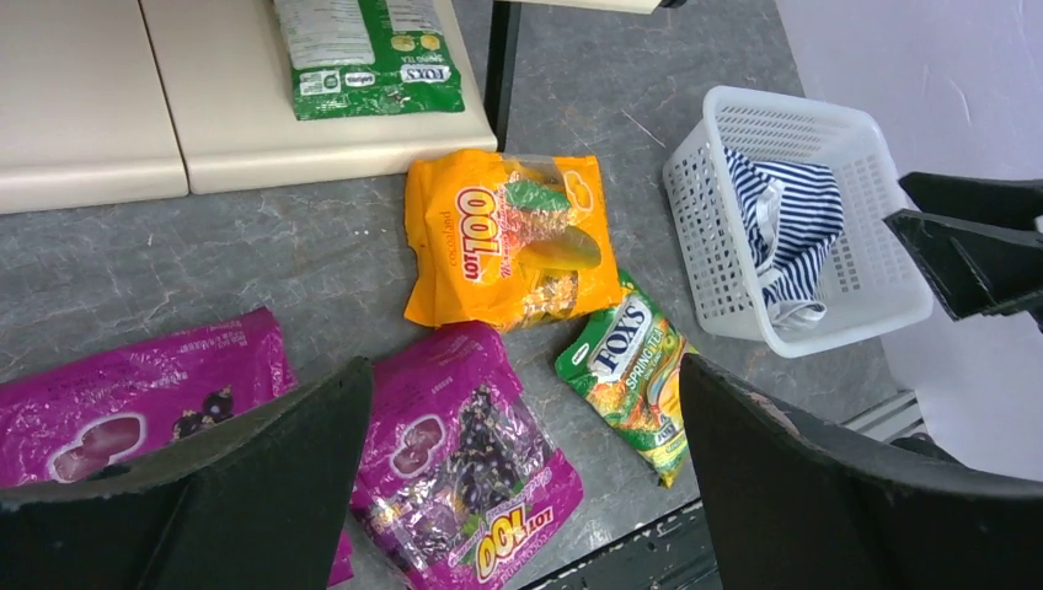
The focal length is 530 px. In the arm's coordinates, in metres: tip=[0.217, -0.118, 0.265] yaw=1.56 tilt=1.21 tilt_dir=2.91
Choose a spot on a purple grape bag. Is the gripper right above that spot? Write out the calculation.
Purple grape bag: pixel (461, 467)
Where the gripper would land: (340, 413)
Offset right in the image ≈ 0.061 m
Offset up in the image ≈ -0.035 m
Image right, in the arm's axes = (cos(yaw), sin(yaw)) = (cos(1.56), sin(1.56)) = (0.011, 1.000)
Image up, in the arm's axes = (-sin(yaw), cos(yaw)) = (-1.000, 0.011)
Move = offset right * image right + offset up * image up = 0.061 * (0.011, 1.000) + (-0.035) * (-1.000, 0.011) = (0.036, 0.061) m
New position = tip + move = (0.217, -0.118) + (0.036, 0.061) = (0.253, -0.057) m
Length of the move = sqrt(0.036^2 + 0.061^2) = 0.071 m
Lined up (within 0.02 m)? 0.071 >= 0.02, so no
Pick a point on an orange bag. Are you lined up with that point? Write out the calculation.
Orange bag: pixel (511, 241)
Where the gripper would land: (340, 413)
Offset right in the image ≈ 0.101 m
Offset up in the image ≈ 0.123 m
Image right, in the arm's axes = (cos(yaw), sin(yaw)) = (cos(1.56), sin(1.56)) = (0.011, 1.000)
Image up, in the arm's axes = (-sin(yaw), cos(yaw)) = (-1.000, 0.011)
Move = offset right * image right + offset up * image up = 0.101 * (0.011, 1.000) + 0.123 * (-1.000, 0.011) = (-0.122, 0.102) m
New position = tip + move = (0.217, -0.118) + (-0.122, 0.102) = (0.095, -0.016) m
Length of the move = sqrt((-0.122)^2 + 0.102^2) = 0.159 m
Lined up (within 0.02 m)? 0.159 >= 0.02, so no
